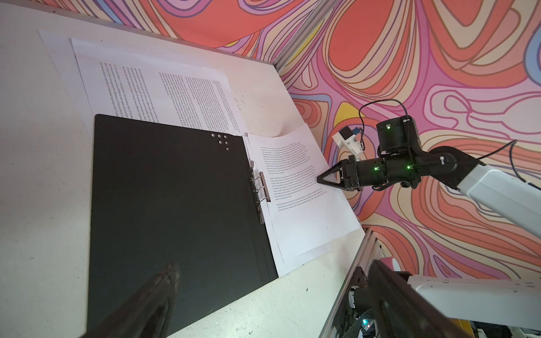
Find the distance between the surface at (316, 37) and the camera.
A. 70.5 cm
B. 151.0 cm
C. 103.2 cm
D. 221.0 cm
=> A
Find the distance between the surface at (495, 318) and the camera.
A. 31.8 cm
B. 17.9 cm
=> A
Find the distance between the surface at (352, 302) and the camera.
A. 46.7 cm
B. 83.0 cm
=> A
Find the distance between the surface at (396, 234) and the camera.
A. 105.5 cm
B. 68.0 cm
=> B
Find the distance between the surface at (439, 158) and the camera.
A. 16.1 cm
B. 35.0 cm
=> B
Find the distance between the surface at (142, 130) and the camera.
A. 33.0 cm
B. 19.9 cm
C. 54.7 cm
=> A
